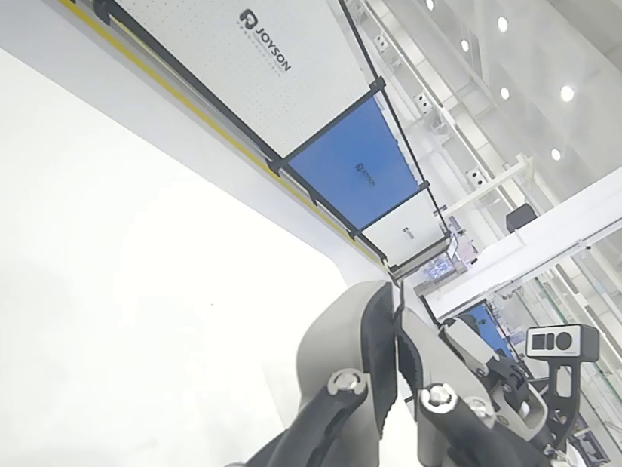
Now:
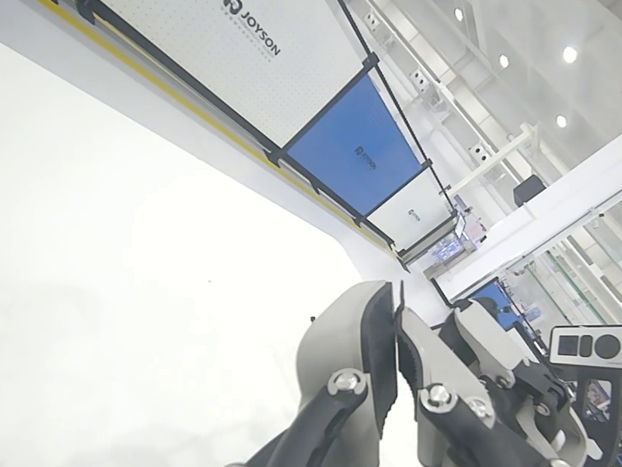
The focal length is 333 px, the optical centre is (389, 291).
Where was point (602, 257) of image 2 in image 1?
[587, 288]
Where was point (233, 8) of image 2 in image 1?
[248, 23]
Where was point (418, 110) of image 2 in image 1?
[419, 131]
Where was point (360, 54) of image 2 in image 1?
[365, 73]
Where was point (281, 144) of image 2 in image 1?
[283, 154]
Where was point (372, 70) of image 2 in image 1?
[378, 92]
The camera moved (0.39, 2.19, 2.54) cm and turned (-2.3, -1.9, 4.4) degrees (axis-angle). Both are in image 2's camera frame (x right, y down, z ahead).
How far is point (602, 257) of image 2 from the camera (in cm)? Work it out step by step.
Match in image 1: (587, 288)
Lens distortion: small
Corrected for the turn = (587, 288) rotated by (2.3, 1.9, -4.4) degrees = (601, 258)
Parallax in x = 601 - 602 = -1 px, too small to triangulate
Estimated depth ≈ 660.1 cm
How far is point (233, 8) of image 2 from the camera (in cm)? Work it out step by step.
Match in image 1: (248, 23)
Lens distortion: small
Corrected for the turn = (248, 23) rotated by (2.3, 1.9, -4.4) degrees = (236, 16)
Parallax in y = 16 - 8 = 8 px, too small to triangulate
Estimated depth ≈ 182.2 cm
